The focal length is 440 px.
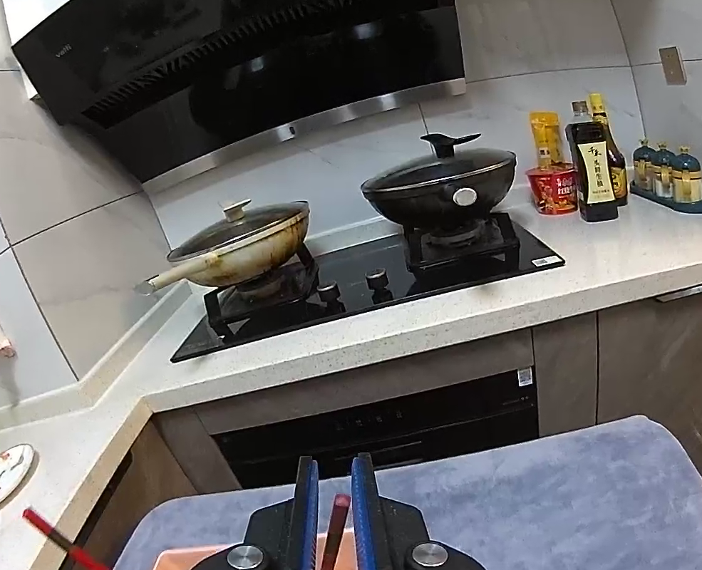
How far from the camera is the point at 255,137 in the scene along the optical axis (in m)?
1.06

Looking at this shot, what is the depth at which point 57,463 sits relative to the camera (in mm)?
564

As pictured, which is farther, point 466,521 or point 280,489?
point 280,489

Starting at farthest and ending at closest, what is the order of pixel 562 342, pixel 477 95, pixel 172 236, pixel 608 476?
pixel 172 236, pixel 477 95, pixel 562 342, pixel 608 476

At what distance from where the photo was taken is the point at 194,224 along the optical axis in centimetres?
121.5

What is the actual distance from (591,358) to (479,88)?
2.473 ft

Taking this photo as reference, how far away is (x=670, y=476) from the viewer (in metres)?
0.32

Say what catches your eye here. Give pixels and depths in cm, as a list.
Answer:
- hob [366,290]: 83.5 cm
- grey-blue towel [580,511]: 32.7 cm

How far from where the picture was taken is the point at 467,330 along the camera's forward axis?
2.103 feet

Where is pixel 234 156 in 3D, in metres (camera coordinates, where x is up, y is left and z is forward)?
(0.344, 0.298, 1.095)

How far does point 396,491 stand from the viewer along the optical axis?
0.43 meters

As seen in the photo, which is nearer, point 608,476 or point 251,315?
point 608,476

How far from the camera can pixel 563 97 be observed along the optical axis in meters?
1.04

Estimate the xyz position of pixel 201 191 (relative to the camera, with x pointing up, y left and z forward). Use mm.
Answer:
(275, 415, 1180)

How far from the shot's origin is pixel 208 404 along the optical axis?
0.72 meters

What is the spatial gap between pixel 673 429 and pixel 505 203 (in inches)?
27.69

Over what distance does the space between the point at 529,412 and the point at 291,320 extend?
1.500 ft

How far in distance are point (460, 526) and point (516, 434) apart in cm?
40.8
